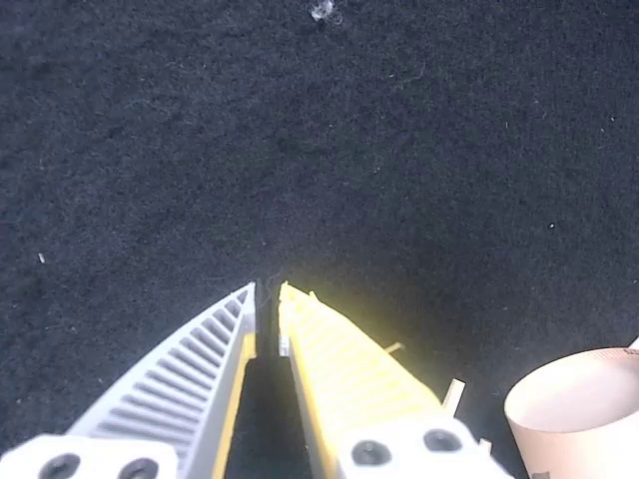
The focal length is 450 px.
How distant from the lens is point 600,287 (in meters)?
0.190

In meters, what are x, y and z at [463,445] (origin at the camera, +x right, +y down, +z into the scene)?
(0.025, 0.034, 0.073)

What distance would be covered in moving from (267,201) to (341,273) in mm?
37

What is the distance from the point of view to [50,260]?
135 millimetres

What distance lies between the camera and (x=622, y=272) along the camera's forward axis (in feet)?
0.636

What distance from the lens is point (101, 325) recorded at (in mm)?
137

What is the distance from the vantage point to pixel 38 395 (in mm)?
132

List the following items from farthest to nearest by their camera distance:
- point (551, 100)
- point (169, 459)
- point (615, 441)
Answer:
point (551, 100)
point (615, 441)
point (169, 459)

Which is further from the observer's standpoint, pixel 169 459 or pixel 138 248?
pixel 138 248

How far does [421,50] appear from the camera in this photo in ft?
0.565

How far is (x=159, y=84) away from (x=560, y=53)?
162 millimetres

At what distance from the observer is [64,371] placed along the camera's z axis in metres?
0.134

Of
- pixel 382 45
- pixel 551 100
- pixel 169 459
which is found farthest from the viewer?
pixel 551 100

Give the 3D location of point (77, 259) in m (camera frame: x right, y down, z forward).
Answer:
(-0.069, 0.008, 0.136)

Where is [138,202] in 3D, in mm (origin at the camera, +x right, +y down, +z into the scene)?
(-53, -10, 142)

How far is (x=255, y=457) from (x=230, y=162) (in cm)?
9.7

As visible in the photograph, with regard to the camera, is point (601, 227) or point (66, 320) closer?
point (66, 320)

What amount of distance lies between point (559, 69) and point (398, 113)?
0.078 meters

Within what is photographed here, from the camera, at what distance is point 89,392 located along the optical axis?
136mm

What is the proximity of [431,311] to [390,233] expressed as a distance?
0.110ft

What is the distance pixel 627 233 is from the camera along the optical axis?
0.196 meters

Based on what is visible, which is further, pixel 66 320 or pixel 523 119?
pixel 523 119
